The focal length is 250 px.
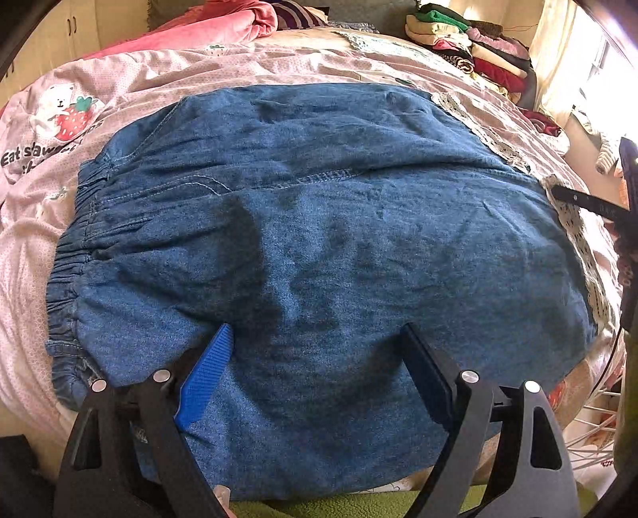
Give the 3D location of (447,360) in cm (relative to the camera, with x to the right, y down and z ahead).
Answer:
(4.8, 3.6, 7.5)

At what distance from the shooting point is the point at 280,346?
9.6 cm

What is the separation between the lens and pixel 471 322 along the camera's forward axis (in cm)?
11.1

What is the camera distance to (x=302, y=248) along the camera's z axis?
11.5 cm

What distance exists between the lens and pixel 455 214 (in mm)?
141

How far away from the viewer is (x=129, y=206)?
0.12 m

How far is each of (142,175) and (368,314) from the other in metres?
0.17

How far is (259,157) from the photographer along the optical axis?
15.4 centimetres

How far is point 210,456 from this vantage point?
0.07 m

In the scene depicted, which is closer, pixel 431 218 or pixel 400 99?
pixel 431 218

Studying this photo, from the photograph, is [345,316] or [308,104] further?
[308,104]

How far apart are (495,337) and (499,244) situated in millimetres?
63

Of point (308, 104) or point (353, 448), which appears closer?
point (353, 448)

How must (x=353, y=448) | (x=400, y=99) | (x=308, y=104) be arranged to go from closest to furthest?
(x=353, y=448)
(x=308, y=104)
(x=400, y=99)

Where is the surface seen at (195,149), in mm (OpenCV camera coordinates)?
(-86, -81, 146)

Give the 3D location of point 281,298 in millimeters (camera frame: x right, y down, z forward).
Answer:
(-15, 16, 104)

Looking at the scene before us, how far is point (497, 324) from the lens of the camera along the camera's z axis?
0.11m

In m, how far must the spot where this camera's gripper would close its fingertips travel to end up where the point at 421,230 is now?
0.08

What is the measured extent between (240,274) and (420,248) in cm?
9.3

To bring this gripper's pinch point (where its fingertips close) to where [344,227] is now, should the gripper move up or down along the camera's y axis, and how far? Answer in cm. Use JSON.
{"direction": "up", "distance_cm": 5.2}

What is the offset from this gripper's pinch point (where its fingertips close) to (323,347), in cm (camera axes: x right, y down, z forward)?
(0.3, 0.1, -3.2)

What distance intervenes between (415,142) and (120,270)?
227 millimetres

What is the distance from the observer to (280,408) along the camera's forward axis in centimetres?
8.7

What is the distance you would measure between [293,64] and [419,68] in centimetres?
35.3

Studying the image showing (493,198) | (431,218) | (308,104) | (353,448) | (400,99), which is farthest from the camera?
(400,99)

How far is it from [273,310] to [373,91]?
280mm

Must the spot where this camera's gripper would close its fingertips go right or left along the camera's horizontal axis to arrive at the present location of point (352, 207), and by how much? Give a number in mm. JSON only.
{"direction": "right", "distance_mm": 20}
